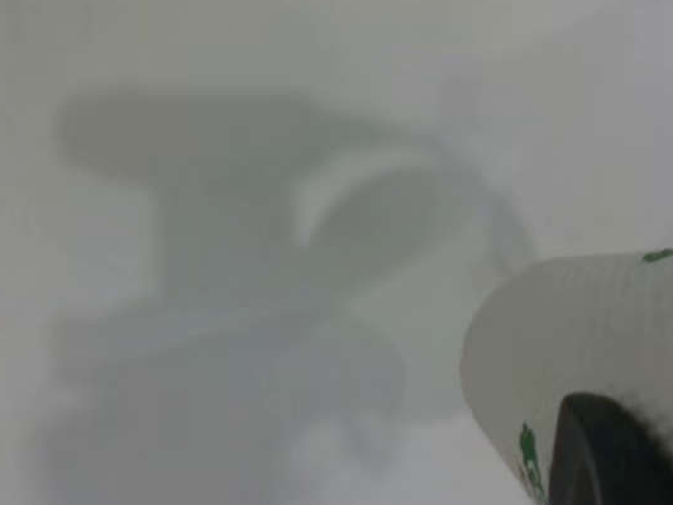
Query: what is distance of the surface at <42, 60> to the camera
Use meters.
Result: Approximately 0.289 meters.
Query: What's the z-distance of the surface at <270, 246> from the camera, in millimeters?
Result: I'd estimate 301 millimeters.
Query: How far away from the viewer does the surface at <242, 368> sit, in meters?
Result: Estimated at 0.301 meters.
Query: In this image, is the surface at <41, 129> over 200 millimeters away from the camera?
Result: Yes.
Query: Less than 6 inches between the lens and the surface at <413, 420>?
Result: No.
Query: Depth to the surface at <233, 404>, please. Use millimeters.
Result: That's 301 millimeters.
